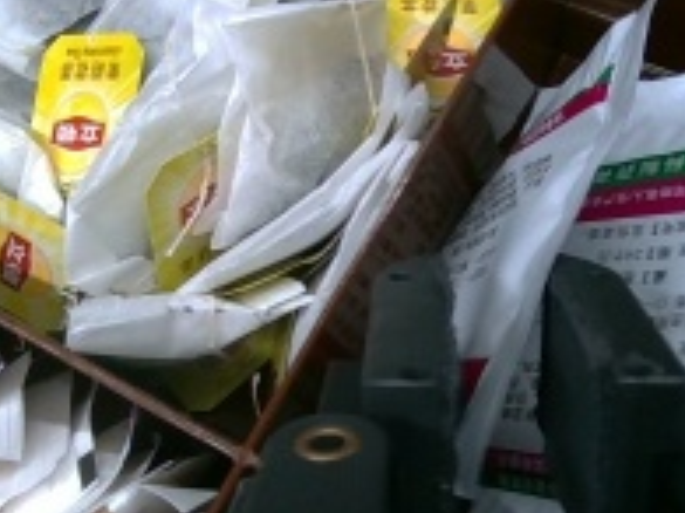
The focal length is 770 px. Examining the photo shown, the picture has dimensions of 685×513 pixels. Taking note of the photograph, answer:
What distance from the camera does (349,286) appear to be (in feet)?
0.393

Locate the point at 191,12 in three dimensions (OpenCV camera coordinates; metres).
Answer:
(-0.026, -0.042, 0.136)

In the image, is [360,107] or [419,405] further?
[360,107]

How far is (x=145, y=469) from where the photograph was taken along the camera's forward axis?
0.127 meters

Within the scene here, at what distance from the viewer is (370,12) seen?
0.147 metres

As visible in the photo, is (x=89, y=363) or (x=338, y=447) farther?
(x=89, y=363)

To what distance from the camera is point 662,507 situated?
69 mm

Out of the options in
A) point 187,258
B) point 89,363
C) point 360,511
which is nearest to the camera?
point 360,511

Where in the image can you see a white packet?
(549, 195)

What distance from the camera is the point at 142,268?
0.447 feet

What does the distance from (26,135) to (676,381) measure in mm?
126

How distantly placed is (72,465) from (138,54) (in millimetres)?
73

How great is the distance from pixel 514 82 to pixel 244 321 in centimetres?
7.3

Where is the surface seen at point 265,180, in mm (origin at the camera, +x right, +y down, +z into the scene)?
(-13, -13, 137)

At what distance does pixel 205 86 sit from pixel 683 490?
3.99 inches

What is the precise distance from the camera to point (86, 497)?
121mm

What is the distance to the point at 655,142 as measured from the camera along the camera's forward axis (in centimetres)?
13.5

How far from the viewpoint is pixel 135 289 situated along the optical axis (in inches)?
5.33
